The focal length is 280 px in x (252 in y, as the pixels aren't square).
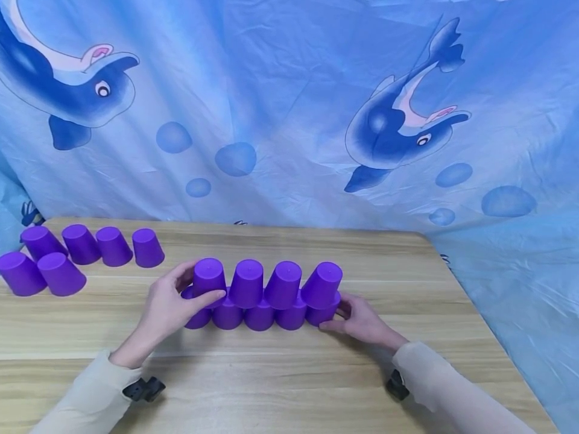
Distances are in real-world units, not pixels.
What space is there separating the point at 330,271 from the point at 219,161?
1.074 ft

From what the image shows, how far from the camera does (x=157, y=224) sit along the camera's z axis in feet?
2.304

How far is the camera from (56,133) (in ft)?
1.646

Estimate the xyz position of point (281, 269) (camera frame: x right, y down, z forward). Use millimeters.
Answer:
(-14, 93, 446)

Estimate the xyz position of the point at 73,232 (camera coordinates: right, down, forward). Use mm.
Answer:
(-424, 35, 519)

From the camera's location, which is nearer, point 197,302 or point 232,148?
point 197,302

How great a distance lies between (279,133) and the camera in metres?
0.542

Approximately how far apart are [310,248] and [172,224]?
363mm

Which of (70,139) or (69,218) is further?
(69,218)

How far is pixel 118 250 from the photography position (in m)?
0.558

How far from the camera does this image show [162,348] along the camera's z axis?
46.9 cm

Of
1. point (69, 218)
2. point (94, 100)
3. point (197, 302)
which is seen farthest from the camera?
point (69, 218)

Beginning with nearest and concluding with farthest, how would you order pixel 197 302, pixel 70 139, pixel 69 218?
pixel 197 302
pixel 70 139
pixel 69 218

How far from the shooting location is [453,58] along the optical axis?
46.9cm

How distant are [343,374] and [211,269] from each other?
31.5 cm

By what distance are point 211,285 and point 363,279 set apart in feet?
1.306

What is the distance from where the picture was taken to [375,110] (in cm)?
52.0

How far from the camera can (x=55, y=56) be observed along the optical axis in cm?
39.7

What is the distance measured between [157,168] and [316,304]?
44.7 centimetres

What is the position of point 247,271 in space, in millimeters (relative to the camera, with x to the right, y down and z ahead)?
(-65, 93, 431)

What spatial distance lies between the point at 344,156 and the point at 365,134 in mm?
62

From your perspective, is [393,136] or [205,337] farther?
[393,136]

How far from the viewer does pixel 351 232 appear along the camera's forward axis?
81.0 cm
